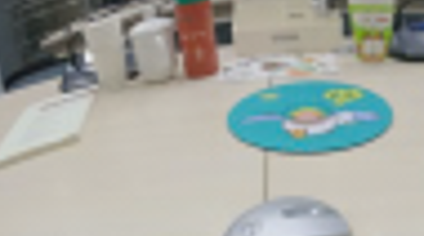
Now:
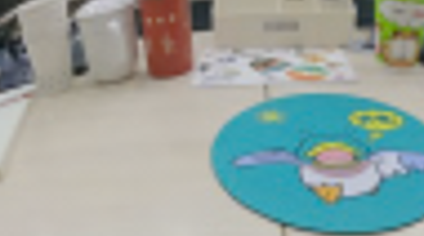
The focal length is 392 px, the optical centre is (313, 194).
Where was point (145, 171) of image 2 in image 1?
[183, 130]
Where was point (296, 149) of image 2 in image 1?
[283, 112]
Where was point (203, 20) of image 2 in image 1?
[226, 36]
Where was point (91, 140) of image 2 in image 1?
[145, 116]
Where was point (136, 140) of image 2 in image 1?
[177, 114]
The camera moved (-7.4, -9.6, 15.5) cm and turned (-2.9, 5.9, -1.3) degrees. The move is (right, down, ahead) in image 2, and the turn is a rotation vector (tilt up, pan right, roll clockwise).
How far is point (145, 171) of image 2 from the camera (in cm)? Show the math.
Same point in image 1: (183, 130)
Lens distortion: too large to triangulate
Estimated depth: about 32.0 cm
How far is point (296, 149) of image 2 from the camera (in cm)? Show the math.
Same point in image 1: (283, 112)
Lens distortion: small
Corrected for the turn = (283, 112) rotated by (2.9, -5.9, 1.3) degrees = (243, 89)
Disparity in y = 89 - 149 = -60 px
Pixels from centre = 89 - 194 = -105 px
Depth = (focal length * move down - pixels from centre * move ahead) / disparity = (392 * (-9.6) - (-105) * 15.5) / (-60) = (-3763.2 - (-1627.5)) / (-60) = -2135.7 / (-60) = 35.6 cm
